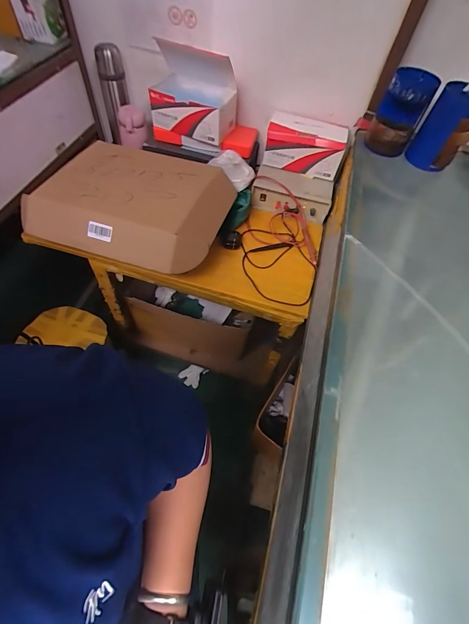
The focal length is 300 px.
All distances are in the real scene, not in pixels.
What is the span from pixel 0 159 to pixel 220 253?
0.494m

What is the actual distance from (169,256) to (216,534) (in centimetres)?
82.2

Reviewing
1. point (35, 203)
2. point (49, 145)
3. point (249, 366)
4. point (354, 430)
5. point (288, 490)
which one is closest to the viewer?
point (288, 490)

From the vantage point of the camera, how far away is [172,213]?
0.592 m

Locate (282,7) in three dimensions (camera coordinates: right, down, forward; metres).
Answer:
(0.113, -0.713, 0.713)

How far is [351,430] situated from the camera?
67.0 cm

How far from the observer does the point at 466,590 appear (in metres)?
0.464

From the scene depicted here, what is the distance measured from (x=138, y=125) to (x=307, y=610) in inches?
36.81

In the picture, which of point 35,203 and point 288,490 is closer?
point 288,490

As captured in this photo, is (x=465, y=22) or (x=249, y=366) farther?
(x=249, y=366)

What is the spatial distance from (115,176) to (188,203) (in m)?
0.190

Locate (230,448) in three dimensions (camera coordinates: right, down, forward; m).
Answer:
(-0.012, 0.444, 0.991)

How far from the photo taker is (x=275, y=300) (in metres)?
0.661

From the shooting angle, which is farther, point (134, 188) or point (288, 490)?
point (134, 188)

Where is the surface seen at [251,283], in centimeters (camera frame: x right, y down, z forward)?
(3.8, -6.3, 67.9)

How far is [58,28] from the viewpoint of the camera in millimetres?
699

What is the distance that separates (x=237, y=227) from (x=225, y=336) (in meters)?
0.334

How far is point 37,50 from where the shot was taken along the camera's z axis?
69.1 centimetres

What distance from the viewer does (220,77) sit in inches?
27.03

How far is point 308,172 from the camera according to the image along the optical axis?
2.523 ft

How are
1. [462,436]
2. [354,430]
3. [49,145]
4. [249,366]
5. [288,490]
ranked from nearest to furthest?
[288,490], [462,436], [354,430], [49,145], [249,366]

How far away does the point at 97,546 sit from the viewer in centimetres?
19.5

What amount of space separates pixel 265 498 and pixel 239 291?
59.6 cm
